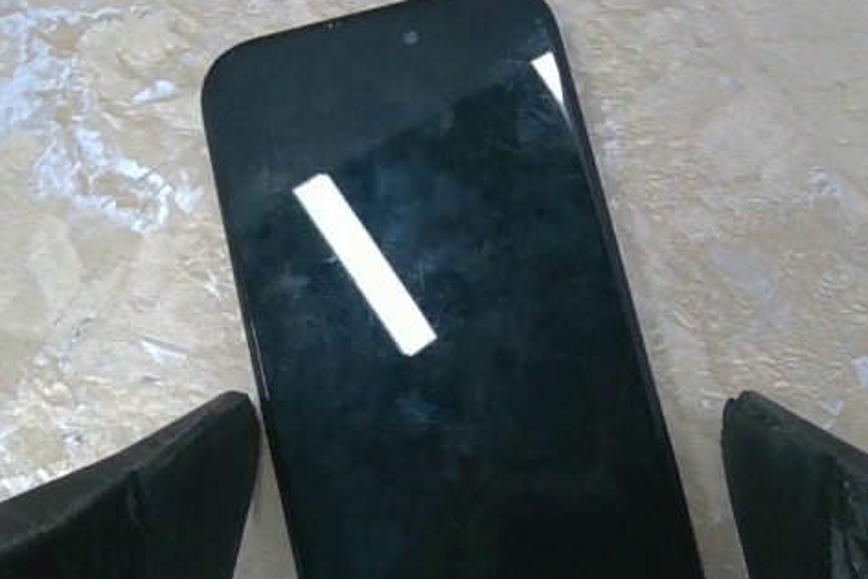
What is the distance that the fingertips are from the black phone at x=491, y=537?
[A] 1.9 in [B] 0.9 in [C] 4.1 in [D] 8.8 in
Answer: [B]
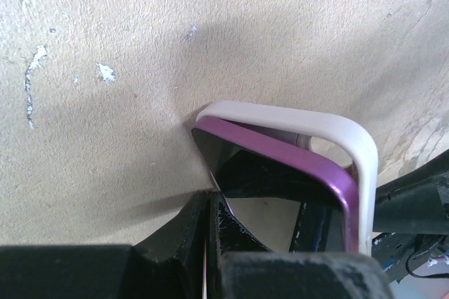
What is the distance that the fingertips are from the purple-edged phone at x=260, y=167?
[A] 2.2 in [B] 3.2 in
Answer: [A]
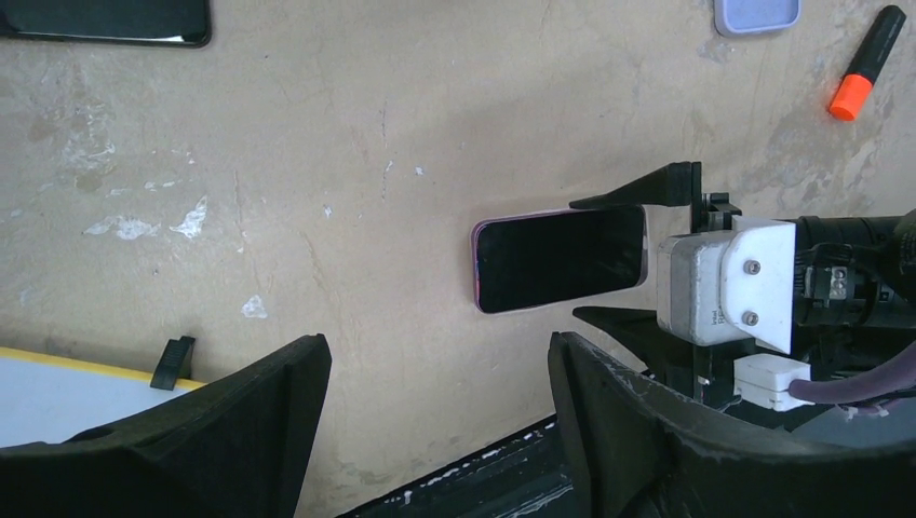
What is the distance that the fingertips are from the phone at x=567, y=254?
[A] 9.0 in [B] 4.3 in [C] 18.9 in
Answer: [A]
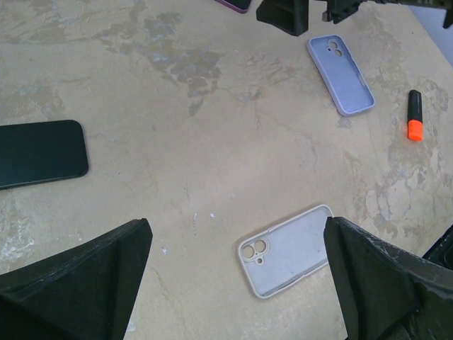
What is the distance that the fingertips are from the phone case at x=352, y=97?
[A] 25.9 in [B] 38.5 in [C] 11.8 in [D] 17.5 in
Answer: [D]
